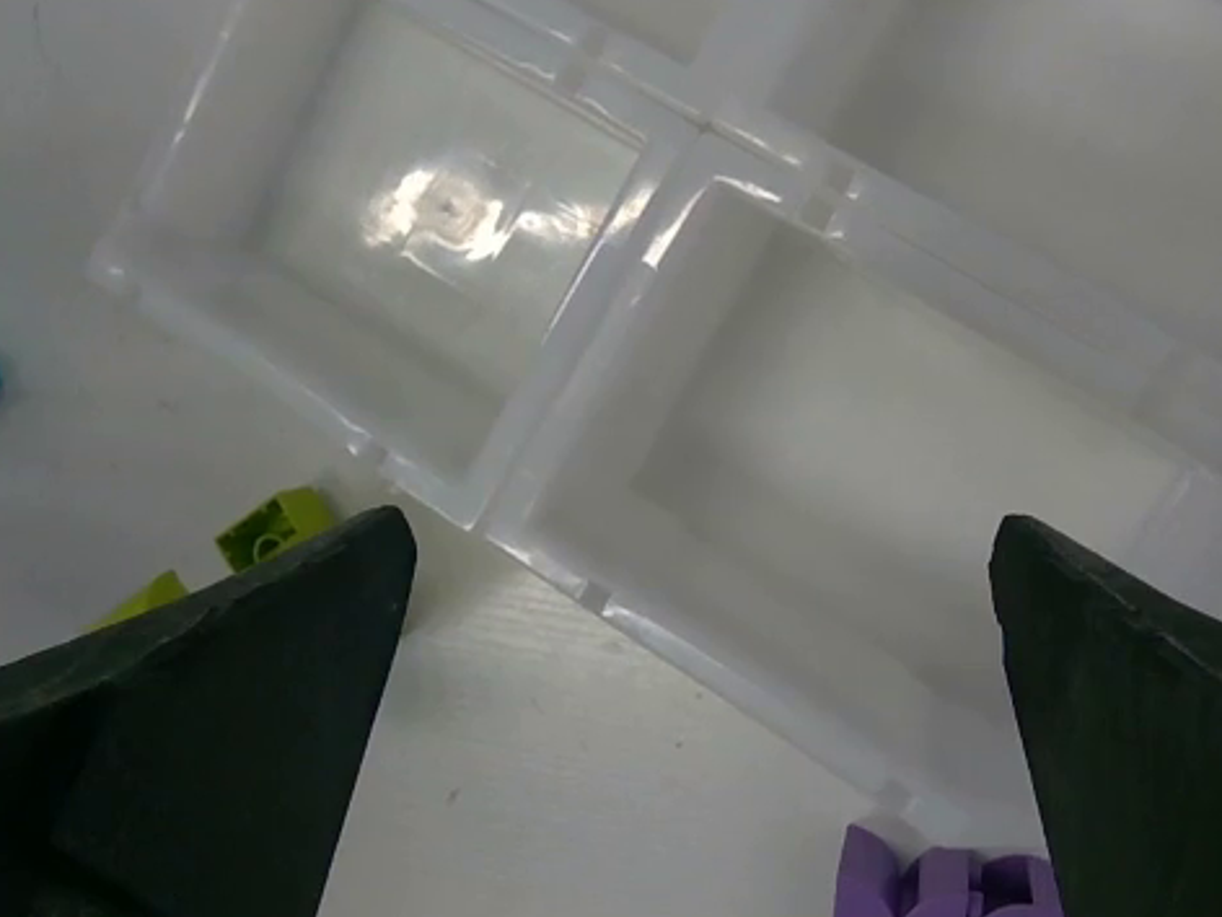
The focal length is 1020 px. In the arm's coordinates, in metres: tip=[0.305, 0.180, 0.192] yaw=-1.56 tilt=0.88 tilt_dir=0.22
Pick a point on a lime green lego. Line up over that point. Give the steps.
Lime green lego: pixel (293, 514)
Spot straight below the gripper: (856, 457)
Gap right in the image ≈ -0.179 m
Gap up in the image ≈ -0.019 m
Image right, in the arm's axes = (cos(yaw), sin(yaw)) = (cos(-1.56), sin(-1.56)) = (0.011, -1.000)
Image up, in the arm's axes = (-sin(yaw), cos(yaw)) = (1.000, 0.011)
Move = gap right * image right + gap up * image up = -0.179 * (0.011, -1.000) + (-0.019) * (1.000, 0.011) = (-0.021, 0.179) m
Target = tip + move = (0.305, 0.180) + (-0.021, 0.179) = (0.284, 0.359) m
Distance to move = sqrt((-0.021)^2 + 0.179^2) = 0.180 m
Lined up already (within 0.02 m)? 0.180 >= 0.02, so no
